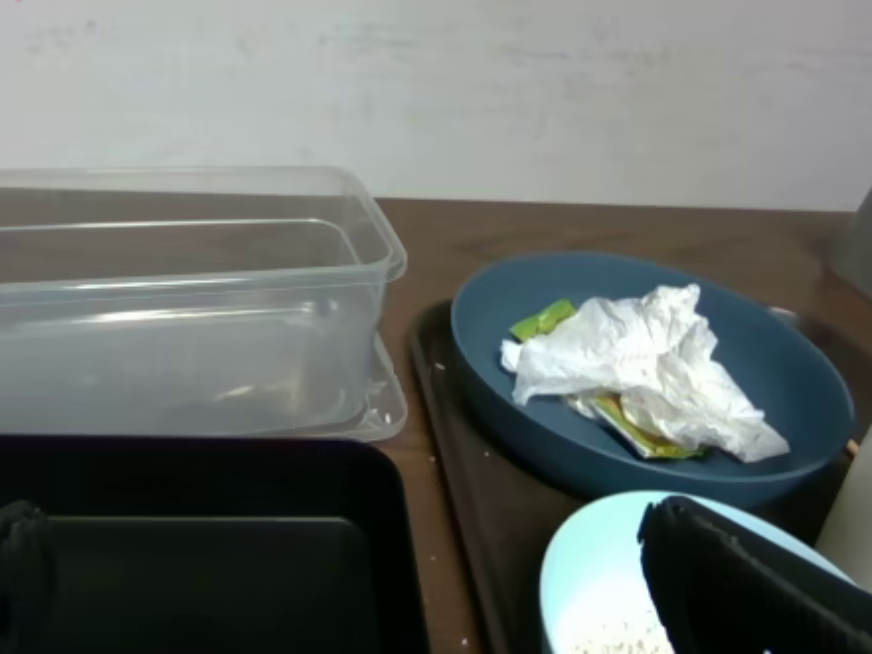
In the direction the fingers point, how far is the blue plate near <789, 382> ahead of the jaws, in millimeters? around 214mm
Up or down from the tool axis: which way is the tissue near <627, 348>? down
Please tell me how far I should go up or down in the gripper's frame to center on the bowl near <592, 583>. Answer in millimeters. down 132mm
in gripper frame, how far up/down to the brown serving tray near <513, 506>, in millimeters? down 146mm
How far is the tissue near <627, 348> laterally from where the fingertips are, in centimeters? right 15.6cm
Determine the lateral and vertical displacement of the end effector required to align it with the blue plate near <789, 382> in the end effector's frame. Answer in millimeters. right 235mm, then down 111mm
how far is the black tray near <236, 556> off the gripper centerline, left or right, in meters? left 0.045m
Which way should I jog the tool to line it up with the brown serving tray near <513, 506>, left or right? right
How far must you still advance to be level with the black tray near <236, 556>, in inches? around 5.0in
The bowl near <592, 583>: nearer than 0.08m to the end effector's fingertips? no
